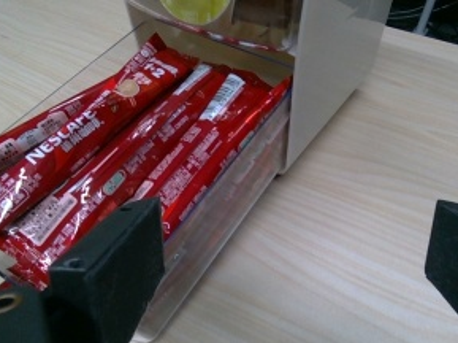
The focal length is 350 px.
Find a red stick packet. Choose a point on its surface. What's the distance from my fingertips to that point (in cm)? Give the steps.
Where the fingertips would meet: at (288, 210), depth ~ 11.2 cm
Red stick packet: at (0, 202), depth ~ 15.7 cm
Ahead = object depth - fingertip depth = 15.7 - 11.2 = 4.5 cm
Right of the fingertips ~ -12.8 cm
Down from the fingertips ~ -0.1 cm
Distance = sqrt(ahead**2 + right**2 + down**2) = sqrt(4.5**2 + (-12.8)**2 + (-0.1)**2) = 13.6 cm
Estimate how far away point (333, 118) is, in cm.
30.0
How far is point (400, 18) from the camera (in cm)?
186.9
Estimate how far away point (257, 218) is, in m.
0.233
